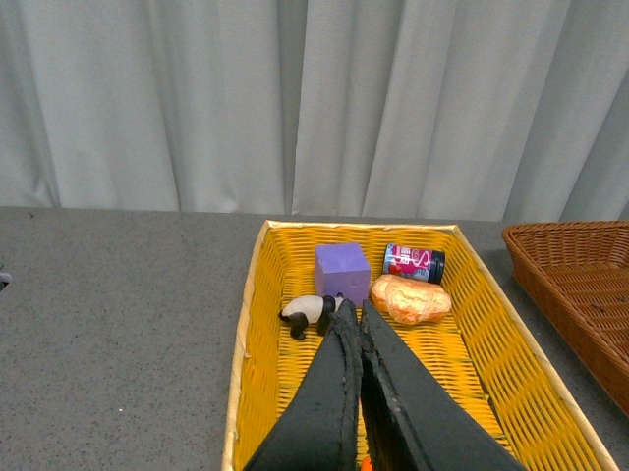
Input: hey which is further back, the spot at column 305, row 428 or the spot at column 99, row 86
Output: I'd go with the spot at column 99, row 86.
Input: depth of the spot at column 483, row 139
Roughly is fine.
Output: 25 inches or so.
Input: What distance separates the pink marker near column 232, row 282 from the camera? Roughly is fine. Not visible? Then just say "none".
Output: none
